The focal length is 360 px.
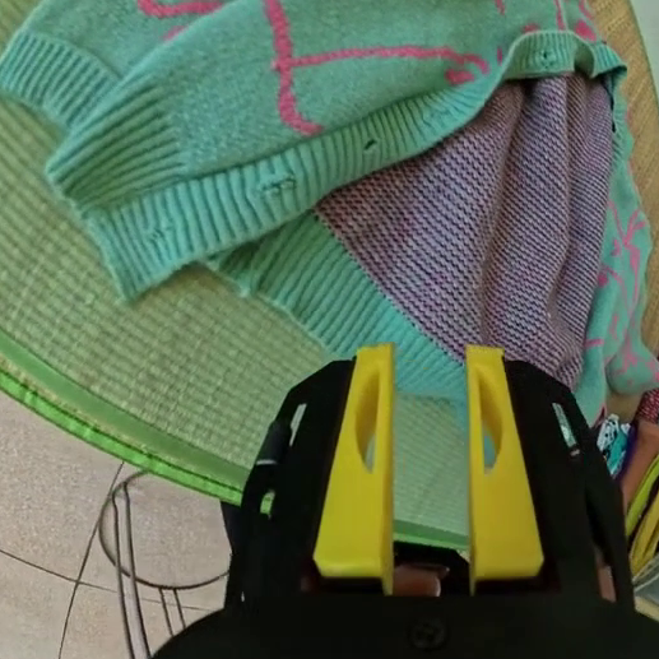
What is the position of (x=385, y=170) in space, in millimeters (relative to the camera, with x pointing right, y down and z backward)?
(34, -109, -233)

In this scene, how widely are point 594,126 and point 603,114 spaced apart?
0.105 feet

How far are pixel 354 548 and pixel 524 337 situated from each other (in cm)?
28.0

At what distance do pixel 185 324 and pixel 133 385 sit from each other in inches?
1.86

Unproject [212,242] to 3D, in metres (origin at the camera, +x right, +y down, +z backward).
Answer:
(-0.061, -0.044, -0.182)

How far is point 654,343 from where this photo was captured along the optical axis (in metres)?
0.695

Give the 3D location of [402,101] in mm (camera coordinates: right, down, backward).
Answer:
(39, -152, -211)

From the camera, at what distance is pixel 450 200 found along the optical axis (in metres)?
0.236

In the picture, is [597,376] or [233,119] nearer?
[233,119]

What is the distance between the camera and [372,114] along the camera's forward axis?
20.0 centimetres

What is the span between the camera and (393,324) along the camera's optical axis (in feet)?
0.836

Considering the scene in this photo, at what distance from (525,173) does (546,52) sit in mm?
119

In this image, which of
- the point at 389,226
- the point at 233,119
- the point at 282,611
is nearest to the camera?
the point at 282,611

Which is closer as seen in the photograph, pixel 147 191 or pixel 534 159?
pixel 147 191

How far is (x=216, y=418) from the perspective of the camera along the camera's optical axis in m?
0.227

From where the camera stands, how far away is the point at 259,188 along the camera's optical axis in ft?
0.591

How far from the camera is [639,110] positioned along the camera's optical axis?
1.291ft

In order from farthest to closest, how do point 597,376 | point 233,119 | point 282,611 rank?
point 597,376 > point 233,119 > point 282,611

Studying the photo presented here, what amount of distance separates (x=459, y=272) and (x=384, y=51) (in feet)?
0.511

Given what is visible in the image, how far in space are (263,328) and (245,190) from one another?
0.085 m

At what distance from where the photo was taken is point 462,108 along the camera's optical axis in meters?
0.222

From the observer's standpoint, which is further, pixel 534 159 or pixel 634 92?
pixel 634 92

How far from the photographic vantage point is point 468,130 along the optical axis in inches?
8.99
